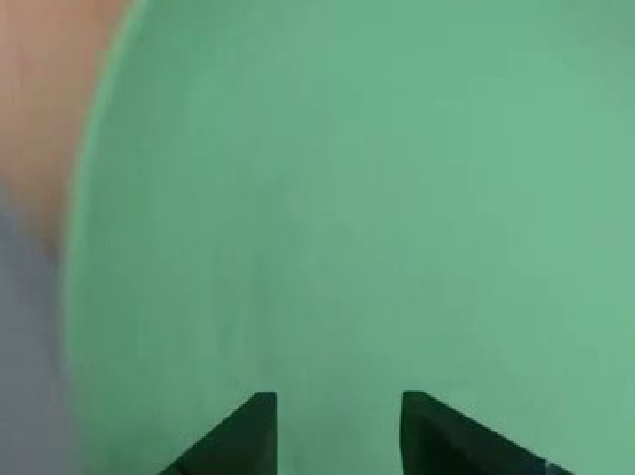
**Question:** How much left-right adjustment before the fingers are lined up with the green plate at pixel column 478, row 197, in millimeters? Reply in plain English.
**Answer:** The lateral offset of the green plate at pixel column 478, row 197 from the gripper fingertips is 41 millimeters right.

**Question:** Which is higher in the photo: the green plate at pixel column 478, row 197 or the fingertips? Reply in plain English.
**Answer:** In the photo, the green plate at pixel column 478, row 197 appears higher than the fingertips.

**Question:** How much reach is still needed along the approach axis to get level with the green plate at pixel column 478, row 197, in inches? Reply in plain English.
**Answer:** Looking down the gripper's axis, the fingertips are behind the green plate at pixel column 478, row 197 by 2.1 inches.

